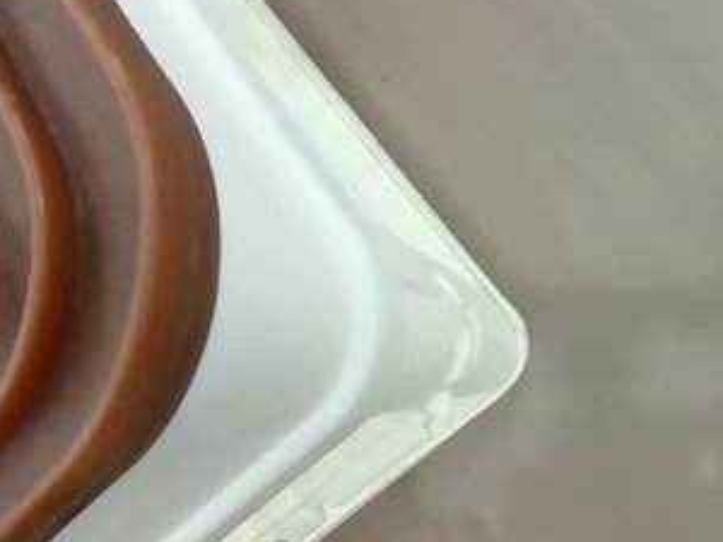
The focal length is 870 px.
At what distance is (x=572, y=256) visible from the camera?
0.238m

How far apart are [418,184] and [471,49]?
0.146ft

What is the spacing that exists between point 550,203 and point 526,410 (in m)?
0.059

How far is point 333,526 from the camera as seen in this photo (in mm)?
247

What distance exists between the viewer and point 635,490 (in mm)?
225

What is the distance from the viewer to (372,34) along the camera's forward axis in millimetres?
263

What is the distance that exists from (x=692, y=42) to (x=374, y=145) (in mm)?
98

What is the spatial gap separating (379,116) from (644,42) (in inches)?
3.20

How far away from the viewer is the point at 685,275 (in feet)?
0.745

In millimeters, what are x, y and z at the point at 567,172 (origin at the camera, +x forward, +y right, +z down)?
(241, 58, -28)

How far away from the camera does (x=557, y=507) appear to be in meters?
0.230

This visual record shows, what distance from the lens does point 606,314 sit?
0.232 m

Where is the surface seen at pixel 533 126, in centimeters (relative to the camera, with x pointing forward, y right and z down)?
(24.6, 4.9, -4.2)

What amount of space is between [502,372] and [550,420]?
0.020 meters

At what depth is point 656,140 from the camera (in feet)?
0.769

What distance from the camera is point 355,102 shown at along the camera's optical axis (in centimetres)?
26.0

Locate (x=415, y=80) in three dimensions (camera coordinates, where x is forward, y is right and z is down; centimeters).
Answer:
(25.7, 1.5, -5.7)
